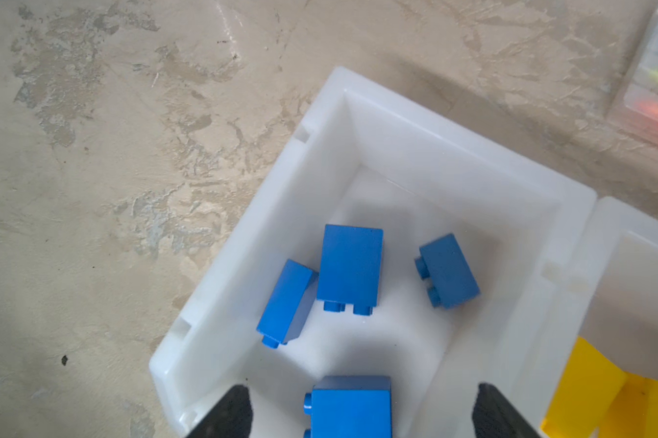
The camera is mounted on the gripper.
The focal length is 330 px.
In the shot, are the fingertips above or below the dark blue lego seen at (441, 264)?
below
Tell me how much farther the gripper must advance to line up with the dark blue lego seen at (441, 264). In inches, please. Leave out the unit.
3.4
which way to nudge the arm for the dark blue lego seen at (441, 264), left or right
right
